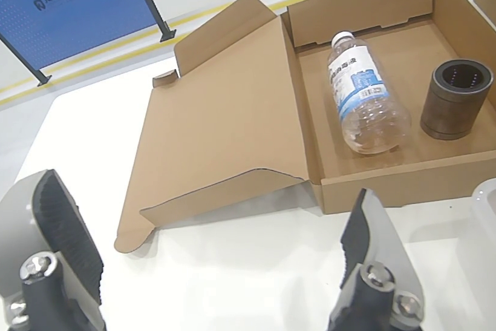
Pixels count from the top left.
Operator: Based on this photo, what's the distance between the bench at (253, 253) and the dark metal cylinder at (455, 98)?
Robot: 25.1 cm.
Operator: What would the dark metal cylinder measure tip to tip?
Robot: 8.3 cm.
